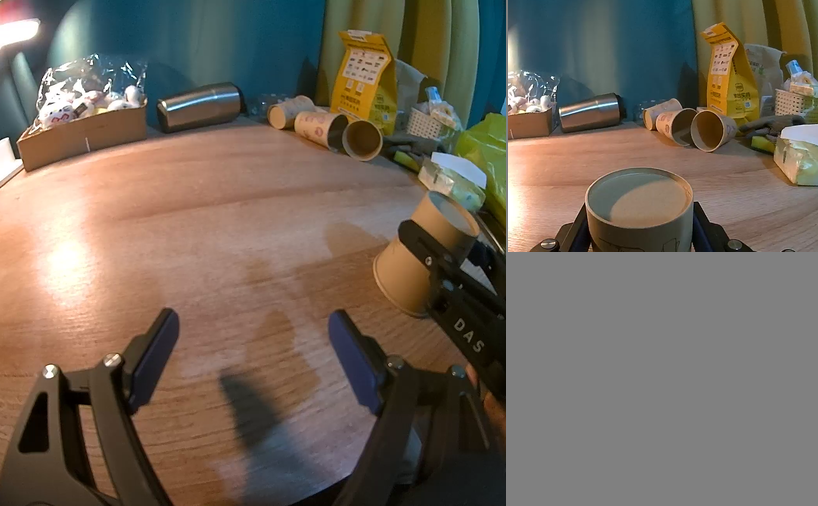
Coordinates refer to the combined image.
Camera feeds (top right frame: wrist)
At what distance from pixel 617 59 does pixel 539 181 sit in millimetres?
415

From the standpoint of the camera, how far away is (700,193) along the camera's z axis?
0.23 m

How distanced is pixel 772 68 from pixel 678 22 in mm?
307

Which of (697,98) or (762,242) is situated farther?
(697,98)

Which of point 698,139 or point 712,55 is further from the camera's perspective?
point 712,55

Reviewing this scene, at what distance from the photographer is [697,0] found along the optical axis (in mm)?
536

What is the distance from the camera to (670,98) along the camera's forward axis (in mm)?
605

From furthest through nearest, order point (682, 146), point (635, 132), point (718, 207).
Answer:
point (635, 132)
point (682, 146)
point (718, 207)

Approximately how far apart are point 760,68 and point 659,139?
338mm

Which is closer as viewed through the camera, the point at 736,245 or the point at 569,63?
the point at 736,245

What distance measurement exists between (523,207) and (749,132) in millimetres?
408

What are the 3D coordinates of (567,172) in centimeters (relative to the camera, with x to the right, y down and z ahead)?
(-14.5, 6.7, 26.9)

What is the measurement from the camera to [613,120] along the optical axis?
1.645ft

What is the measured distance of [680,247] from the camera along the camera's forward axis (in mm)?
77

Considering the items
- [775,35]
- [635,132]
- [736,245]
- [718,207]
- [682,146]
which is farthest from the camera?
[775,35]

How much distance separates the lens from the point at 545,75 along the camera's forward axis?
19.89 inches

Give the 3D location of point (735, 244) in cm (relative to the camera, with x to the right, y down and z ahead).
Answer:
(3.3, 5.0, 7.0)

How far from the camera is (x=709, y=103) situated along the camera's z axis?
546 mm

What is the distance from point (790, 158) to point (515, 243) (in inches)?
14.02

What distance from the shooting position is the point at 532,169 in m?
0.27

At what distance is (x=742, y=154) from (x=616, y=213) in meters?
0.31

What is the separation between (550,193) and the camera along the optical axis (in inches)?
8.31

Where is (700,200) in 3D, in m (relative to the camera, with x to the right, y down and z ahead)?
(0.045, 0.085, 0.214)
